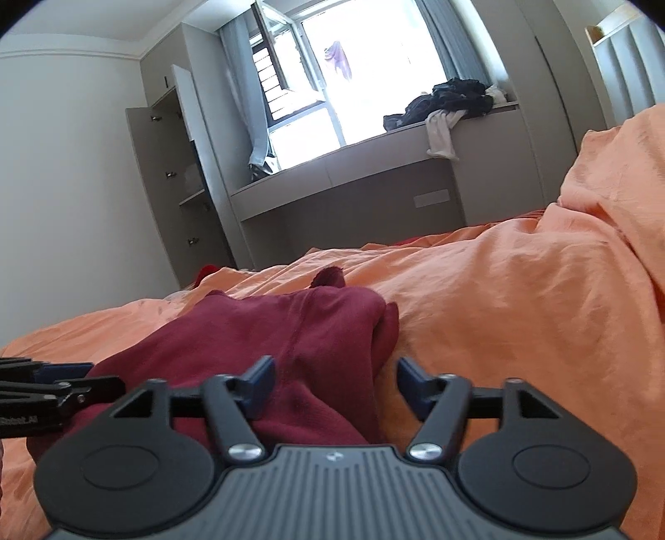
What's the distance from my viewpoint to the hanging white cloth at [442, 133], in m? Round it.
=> about 1.3 metres
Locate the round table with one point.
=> no round table in this image
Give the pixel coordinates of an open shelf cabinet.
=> [183, 182]
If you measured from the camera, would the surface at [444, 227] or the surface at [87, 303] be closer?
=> the surface at [87, 303]
